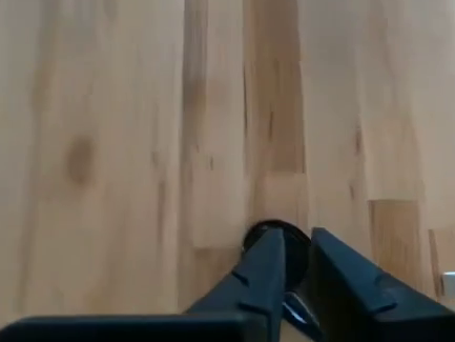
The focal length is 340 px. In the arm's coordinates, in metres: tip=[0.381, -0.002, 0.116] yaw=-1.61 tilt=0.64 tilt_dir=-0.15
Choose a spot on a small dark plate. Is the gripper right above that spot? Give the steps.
Small dark plate: at (295, 257)
Spot straight below the gripper: (268, 261)
Gap right in the picture: about 0.018 m
Gap up in the picture: about 0.003 m
Picture right, in the arm's axes = (cos(yaw), sin(yaw)) = (cos(-1.61), sin(-1.61)) = (-0.039, -0.999)
Picture up, in the arm's axes = (-sin(yaw), cos(yaw)) = (0.999, -0.039)
Move = gap right * picture right + gap up * picture up = 0.018 * (-0.039, -0.999) + 0.003 * (0.999, -0.039) = (0.002, -0.018) m
Goal = tip + move = (0.381, -0.002) + (0.002, -0.018) = (0.383, -0.020) m
Length of the move = sqrt(0.002^2 + (-0.018)^2) = 0.018 m
Lined up (within 0.02 m)? 0.018 < 0.02, so yes
